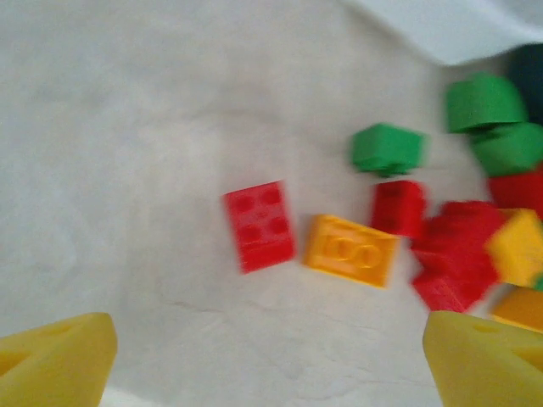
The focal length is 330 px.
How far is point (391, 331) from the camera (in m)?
0.216
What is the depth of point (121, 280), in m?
0.178
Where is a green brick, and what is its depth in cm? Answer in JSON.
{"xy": [388, 148], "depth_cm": 18.4}
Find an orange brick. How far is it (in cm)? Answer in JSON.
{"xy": [349, 249], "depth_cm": 18.9}
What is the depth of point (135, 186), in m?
0.181
